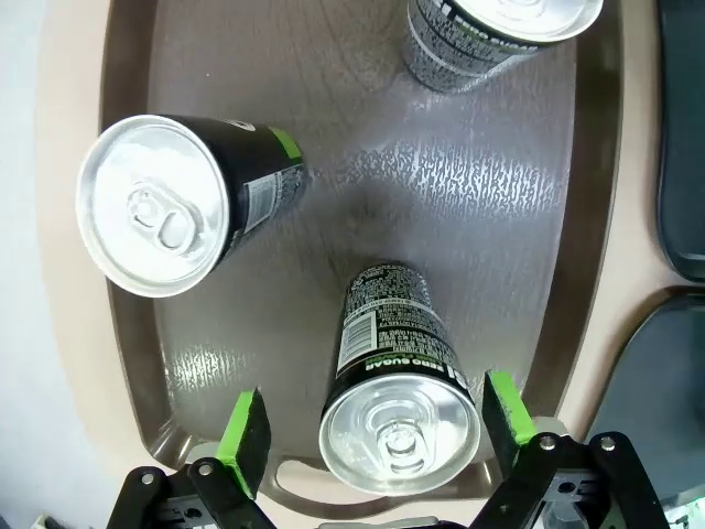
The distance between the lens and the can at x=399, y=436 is 12.0cm.
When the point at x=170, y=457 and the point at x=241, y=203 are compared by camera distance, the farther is the point at x=170, y=457.
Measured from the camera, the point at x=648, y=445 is 28.0cm away.
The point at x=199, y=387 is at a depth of 26.0cm.
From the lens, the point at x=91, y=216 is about 9.8cm away.
